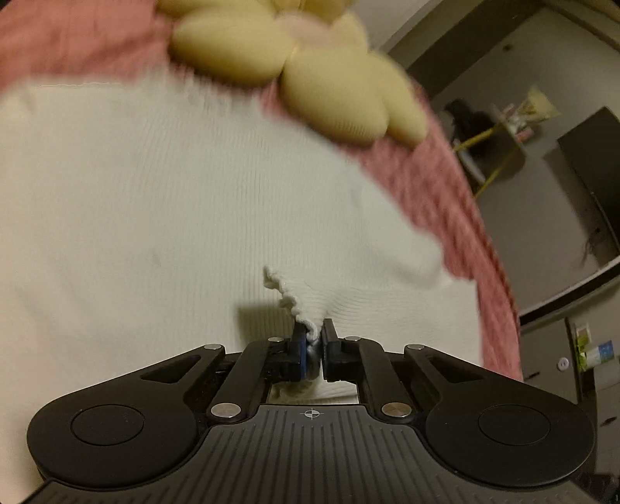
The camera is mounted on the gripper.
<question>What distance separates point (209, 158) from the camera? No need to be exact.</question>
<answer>0.21 meters</answer>
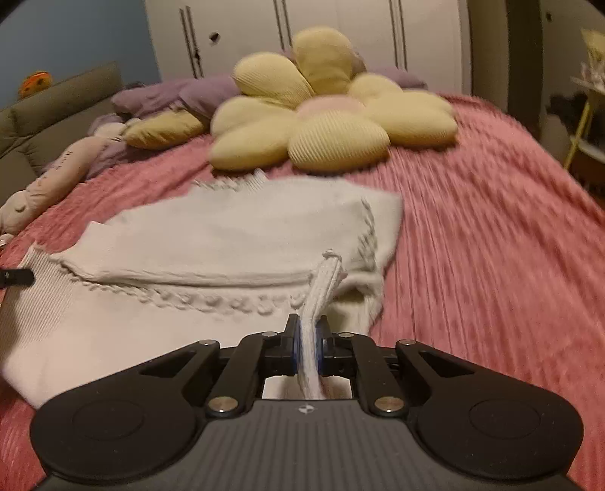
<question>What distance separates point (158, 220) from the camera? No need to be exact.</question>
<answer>0.36 meters</answer>
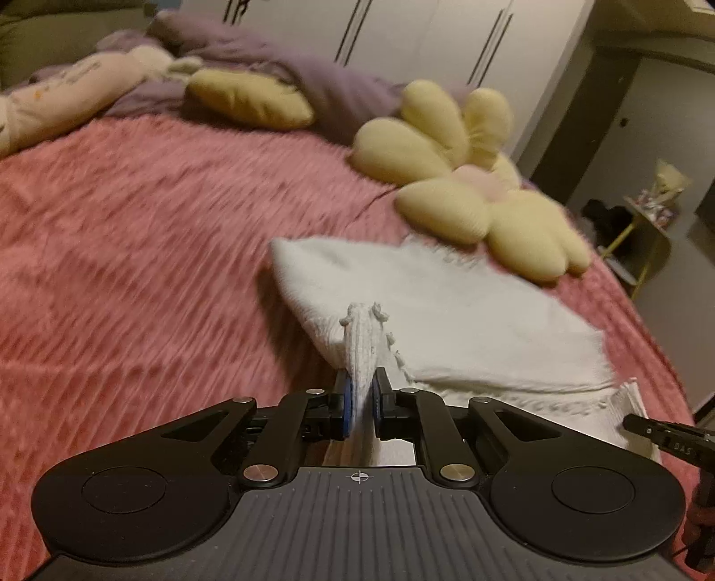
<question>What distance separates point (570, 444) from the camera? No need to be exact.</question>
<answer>0.06 meters</answer>
